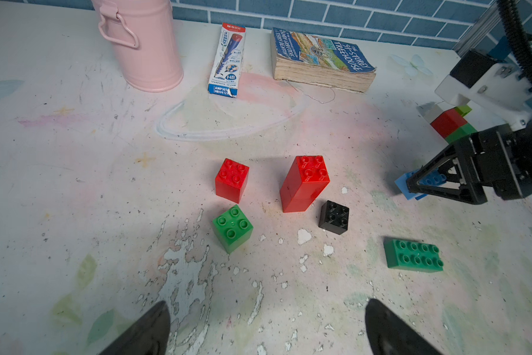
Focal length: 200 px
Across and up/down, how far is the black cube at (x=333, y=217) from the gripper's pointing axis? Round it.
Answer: Right by 0.09 m; down by 0.06 m.
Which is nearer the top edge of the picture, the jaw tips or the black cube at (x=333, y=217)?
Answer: The black cube at (x=333, y=217).
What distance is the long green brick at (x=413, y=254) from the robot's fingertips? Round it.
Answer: 0.25 m.
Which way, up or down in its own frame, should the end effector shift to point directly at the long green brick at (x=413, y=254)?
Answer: Down.
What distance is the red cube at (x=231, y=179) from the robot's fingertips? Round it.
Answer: 0.16 m.
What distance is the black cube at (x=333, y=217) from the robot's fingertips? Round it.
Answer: 0.18 m.
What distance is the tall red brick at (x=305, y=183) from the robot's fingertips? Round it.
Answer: 0.14 m.
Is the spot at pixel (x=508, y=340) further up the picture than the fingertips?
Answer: No.
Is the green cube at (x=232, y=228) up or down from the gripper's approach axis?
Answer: Down.
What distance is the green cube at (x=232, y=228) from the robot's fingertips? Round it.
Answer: 0.12 m.
